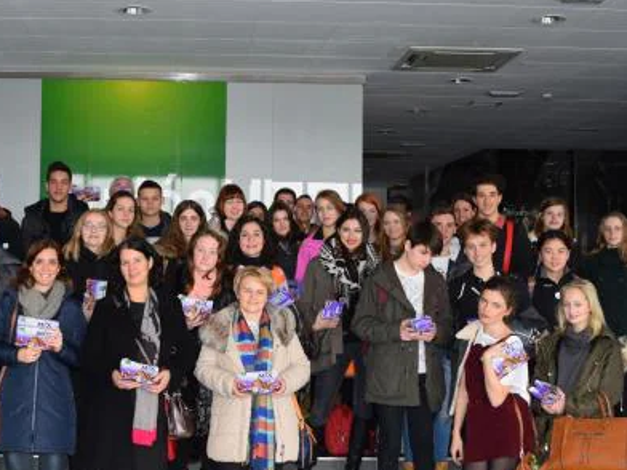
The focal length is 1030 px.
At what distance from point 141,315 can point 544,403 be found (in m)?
2.09

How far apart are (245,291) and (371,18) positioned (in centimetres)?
383

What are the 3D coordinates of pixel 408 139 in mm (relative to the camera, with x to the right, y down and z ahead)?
(1470, -1491, 16460)

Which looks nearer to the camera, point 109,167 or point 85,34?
point 85,34

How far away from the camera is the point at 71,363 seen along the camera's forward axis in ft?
17.0

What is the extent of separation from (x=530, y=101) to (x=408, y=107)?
1446 millimetres

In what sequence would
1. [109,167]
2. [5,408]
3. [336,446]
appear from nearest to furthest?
1. [5,408]
2. [336,446]
3. [109,167]

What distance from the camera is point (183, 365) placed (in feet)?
17.0

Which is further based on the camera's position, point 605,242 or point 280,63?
point 280,63

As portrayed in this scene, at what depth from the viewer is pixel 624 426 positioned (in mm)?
5313

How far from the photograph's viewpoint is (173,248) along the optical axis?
5.90 metres

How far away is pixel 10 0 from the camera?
754 centimetres

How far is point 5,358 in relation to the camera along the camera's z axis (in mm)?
5040

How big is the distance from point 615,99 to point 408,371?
7822mm

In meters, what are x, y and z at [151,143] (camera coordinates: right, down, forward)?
(-1.71, -0.97, 10.77)

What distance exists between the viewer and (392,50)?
9.54 m

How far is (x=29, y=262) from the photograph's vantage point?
5.12 metres

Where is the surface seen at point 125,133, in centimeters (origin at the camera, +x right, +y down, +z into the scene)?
(-198, -107, 1073)

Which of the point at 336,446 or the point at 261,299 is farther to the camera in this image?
the point at 336,446

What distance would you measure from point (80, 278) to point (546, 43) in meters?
5.44

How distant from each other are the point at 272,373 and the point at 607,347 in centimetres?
171

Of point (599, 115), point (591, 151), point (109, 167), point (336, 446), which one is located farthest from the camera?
point (591, 151)

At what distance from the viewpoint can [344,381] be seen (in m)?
6.70
